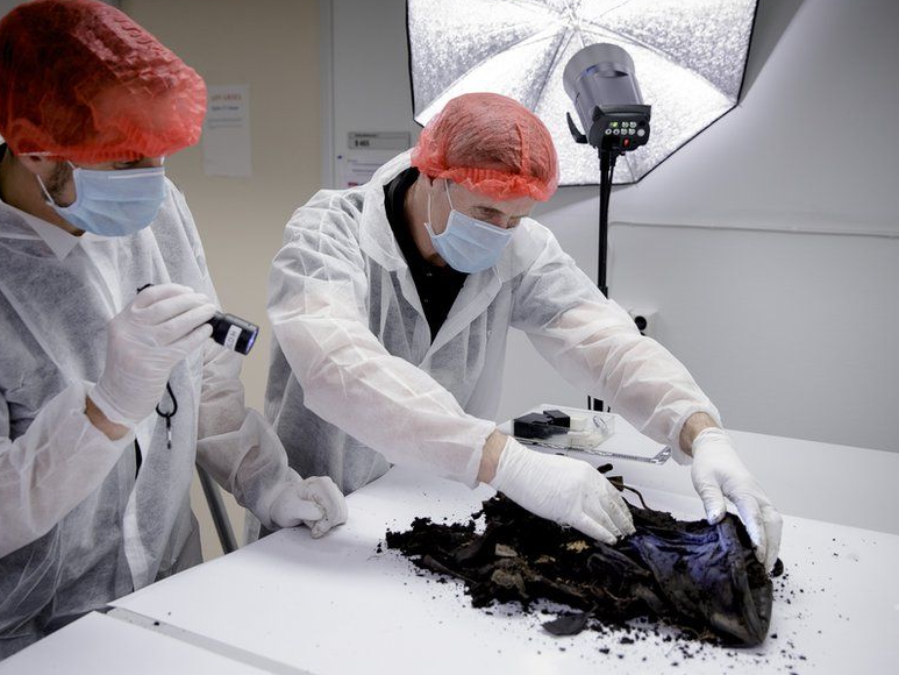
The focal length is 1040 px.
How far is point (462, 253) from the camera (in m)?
1.560
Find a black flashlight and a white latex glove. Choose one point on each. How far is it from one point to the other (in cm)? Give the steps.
Black flashlight: pixel (229, 329), depth ≈ 121.2 cm
White latex glove: pixel (563, 491), depth ≈ 130.7 cm
Difference across the image ≈ 44.5 cm
Depth difference = 130.7 − 121.2 = 9.5 cm
Distance = √(difference across the image² + depth difference²) = √(44.5² + 9.5²) = 45.5 cm
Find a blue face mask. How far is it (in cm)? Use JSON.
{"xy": [113, 199], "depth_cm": 121.9}
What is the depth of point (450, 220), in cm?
153.4
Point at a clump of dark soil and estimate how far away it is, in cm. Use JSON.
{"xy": [604, 572], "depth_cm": 125.4}
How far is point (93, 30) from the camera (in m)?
1.188
